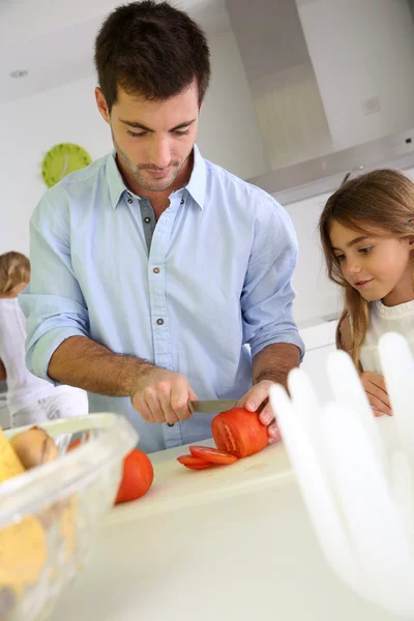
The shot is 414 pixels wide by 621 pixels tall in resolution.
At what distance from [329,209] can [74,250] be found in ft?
2.13

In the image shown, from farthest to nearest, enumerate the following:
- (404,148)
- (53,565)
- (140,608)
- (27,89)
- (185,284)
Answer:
(27,89), (404,148), (185,284), (140,608), (53,565)

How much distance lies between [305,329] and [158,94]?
1945 mm

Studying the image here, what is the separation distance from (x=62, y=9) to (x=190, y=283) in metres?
2.39

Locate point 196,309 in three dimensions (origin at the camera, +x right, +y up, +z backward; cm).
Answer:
(-2, 0, -131)

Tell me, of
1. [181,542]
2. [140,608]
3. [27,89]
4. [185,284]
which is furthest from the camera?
[27,89]

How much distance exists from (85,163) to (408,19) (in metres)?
1.91

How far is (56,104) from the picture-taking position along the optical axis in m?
3.97

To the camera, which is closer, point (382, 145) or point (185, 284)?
point (185, 284)

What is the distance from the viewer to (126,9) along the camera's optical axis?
122cm

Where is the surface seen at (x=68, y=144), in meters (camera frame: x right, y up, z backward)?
(-0.80, 0.96, -3.95)

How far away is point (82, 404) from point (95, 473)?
112 inches

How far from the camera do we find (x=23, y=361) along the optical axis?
3.14m

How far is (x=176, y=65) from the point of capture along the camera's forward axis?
1130mm

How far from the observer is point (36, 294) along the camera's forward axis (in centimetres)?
135

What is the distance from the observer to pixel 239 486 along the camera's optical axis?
76 centimetres

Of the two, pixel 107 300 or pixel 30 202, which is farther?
pixel 30 202

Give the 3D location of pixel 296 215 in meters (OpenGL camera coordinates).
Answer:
(0.47, 0.50, -3.59)

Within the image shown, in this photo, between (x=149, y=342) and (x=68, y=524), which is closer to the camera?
(x=68, y=524)

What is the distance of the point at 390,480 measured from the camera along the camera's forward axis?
0.40 meters

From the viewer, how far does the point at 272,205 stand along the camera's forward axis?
1377mm

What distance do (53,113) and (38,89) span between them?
16 cm

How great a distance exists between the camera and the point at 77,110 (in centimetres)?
396
